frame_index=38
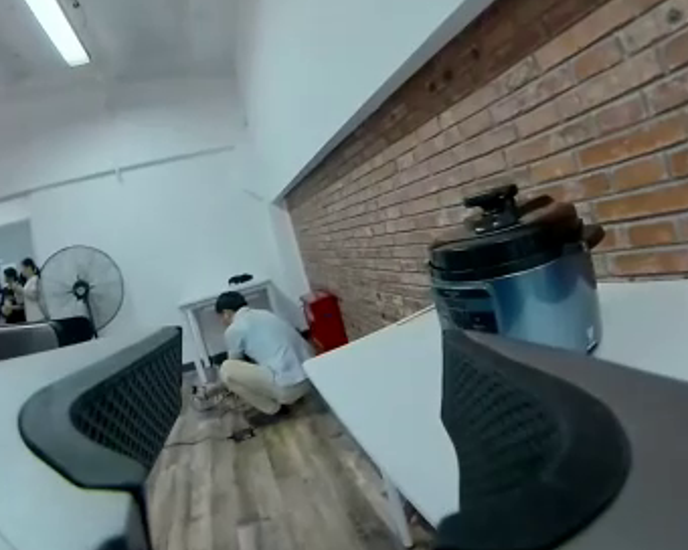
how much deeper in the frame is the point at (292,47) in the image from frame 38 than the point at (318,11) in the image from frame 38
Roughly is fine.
About 34 cm.

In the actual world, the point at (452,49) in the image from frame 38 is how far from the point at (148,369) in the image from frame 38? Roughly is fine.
Best guess: 96 cm.

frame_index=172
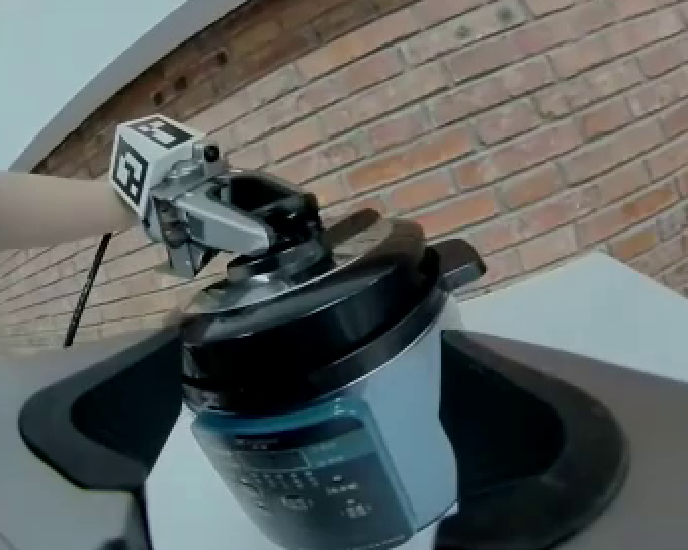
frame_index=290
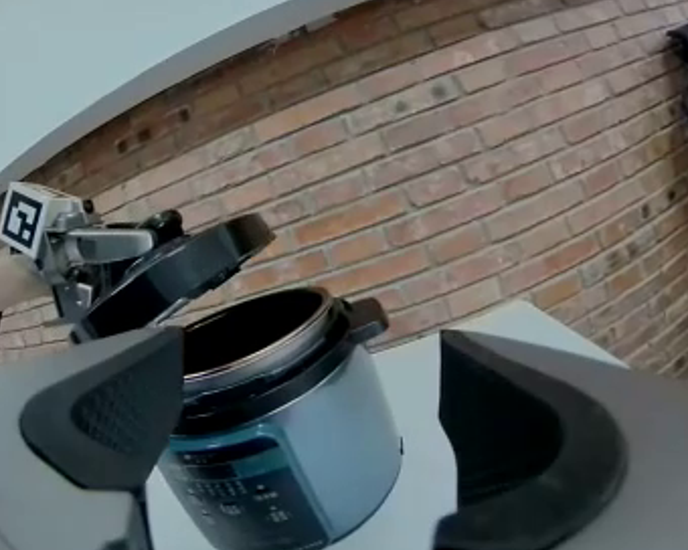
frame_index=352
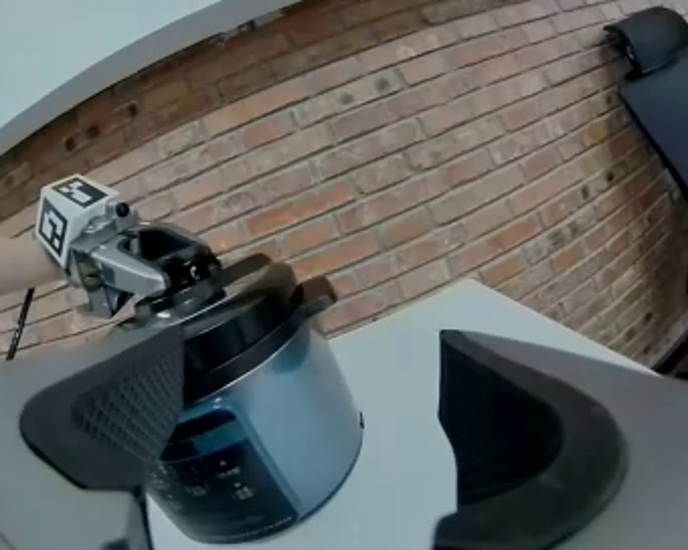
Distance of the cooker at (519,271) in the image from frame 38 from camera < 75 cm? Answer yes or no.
Yes

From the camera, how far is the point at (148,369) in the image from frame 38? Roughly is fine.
Somewhere near 9 cm.

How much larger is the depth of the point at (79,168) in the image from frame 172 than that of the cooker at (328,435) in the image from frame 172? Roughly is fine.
The point at (79,168) in the image from frame 172 is farther by 49 cm.

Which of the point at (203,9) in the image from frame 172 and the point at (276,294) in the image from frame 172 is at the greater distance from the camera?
The point at (203,9) in the image from frame 172 is further away.

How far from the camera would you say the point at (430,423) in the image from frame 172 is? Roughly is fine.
The point at (430,423) in the image from frame 172 sits about 20 cm away.

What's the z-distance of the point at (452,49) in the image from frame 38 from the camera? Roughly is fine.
Estimated at 69 cm.

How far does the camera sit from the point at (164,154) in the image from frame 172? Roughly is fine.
22 cm, roughly.

